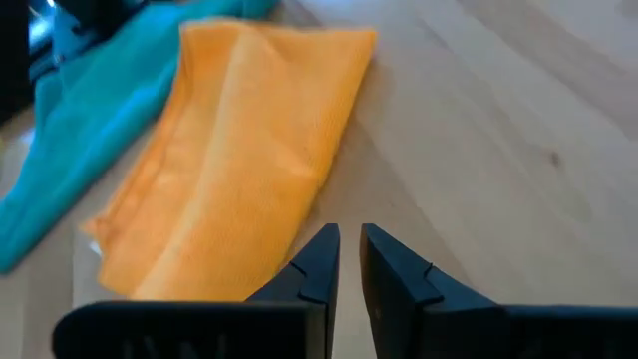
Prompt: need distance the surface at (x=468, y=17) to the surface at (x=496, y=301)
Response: Around 16.4 cm, point to point.

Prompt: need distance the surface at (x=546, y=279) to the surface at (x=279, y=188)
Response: Around 12.8 cm, point to point.

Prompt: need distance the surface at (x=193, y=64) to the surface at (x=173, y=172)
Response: Around 8.7 cm, point to point.

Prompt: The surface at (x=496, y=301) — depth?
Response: The surface at (x=496, y=301) sits about 13.6 cm away.

